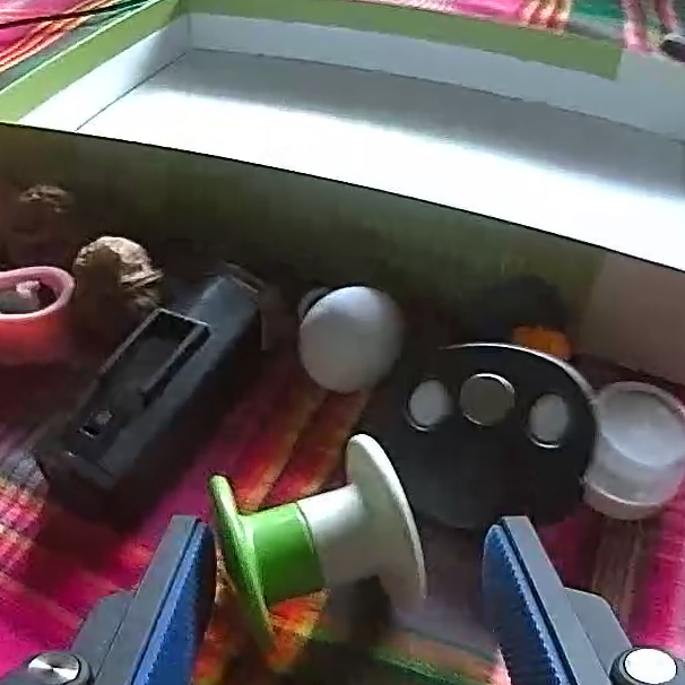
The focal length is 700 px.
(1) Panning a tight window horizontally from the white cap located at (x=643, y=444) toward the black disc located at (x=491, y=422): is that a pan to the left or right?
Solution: left
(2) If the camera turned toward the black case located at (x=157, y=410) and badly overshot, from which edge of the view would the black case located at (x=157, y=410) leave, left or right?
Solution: right
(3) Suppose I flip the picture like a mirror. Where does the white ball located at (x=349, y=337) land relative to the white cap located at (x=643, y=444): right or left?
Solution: right
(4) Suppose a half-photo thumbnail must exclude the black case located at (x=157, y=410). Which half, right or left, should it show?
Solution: right
